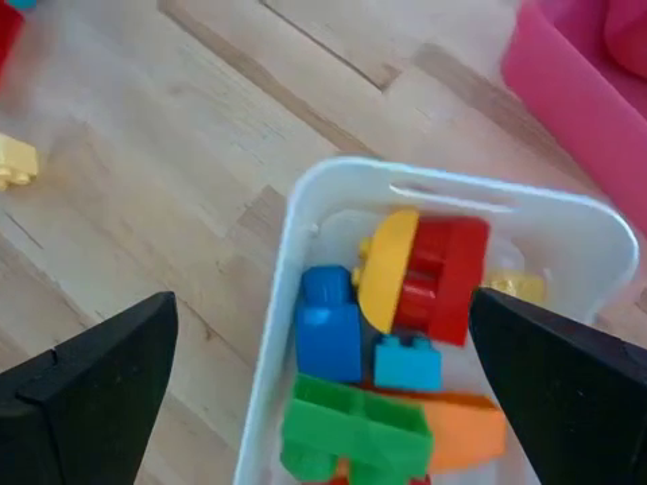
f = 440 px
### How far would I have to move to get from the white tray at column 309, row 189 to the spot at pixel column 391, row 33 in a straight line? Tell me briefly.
approx 0.142 m

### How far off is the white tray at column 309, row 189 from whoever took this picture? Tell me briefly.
0.189 m or so.

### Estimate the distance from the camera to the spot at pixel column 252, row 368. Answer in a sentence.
It's roughly 0.257 m from the lens.

